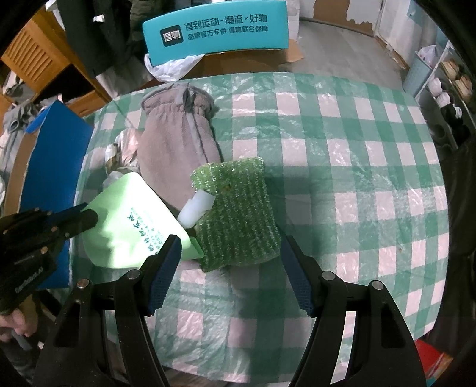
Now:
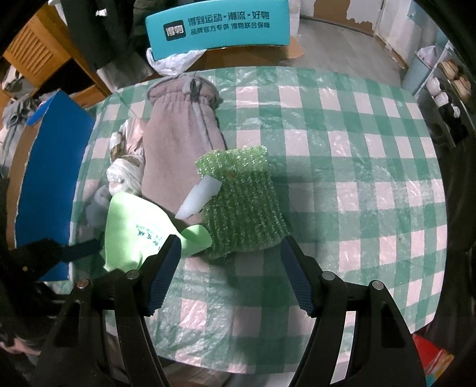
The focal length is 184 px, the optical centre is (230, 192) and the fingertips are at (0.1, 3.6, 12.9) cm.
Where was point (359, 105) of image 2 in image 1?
[359, 111]
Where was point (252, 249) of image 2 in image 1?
[246, 263]
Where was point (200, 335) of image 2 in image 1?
[196, 345]
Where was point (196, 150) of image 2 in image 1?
[191, 162]
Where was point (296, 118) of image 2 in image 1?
[294, 127]
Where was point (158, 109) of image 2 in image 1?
[152, 121]
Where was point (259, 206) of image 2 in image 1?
[253, 221]
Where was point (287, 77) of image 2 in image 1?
[284, 83]
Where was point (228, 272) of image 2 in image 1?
[223, 284]
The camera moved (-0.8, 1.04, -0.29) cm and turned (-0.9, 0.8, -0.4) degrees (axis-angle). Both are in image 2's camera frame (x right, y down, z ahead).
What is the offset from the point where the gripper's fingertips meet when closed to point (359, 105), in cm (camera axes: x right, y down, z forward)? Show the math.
Same point in image 1: (359, 111)
Lens distortion: too large to triangulate
Estimated depth ≈ 20.1 cm
Right of the camera ≈ 19.2 cm
Down from the camera ≈ -12.9 cm
Offset = (right, down, depth) - fingertips = (19.2, -12.9, 20.1) - (0.1, 3.6, 12.9) = (19.1, -16.5, 7.2) cm
Would the fingertips close on that exact spot? no
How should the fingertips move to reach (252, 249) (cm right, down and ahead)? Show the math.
Same point in image 1: (246, 263)
Lens distortion: too large to triangulate
Estimated depth ≈ 17.3 cm
Right of the camera ≈ 2.1 cm
Down from the camera ≈ 5.6 cm
Offset = (right, down, depth) - fingertips = (2.1, 5.6, 17.3) - (0.1, 3.6, 12.9) = (2.0, 2.0, 4.4) cm
Would the fingertips close on that exact spot? no
